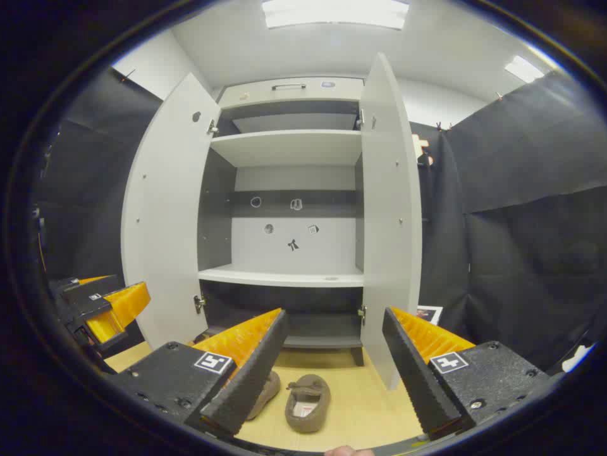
The image puts the shoe cabinet located at (296, 190) at a depth of 0.79 m.
Weighing the spot at pixel (441, 139) against the spot at pixel (483, 291) for camera distance, the nearer is the spot at pixel (483, 291).
Between the spot at pixel (420, 104) and the spot at pixel (281, 298), the one more in the foreground is the spot at pixel (281, 298).
From where the picture was taken, the spot at pixel (445, 233) is about 0.94 m away.
The spot at pixel (216, 151) appears at a camera distance of 0.62 m.
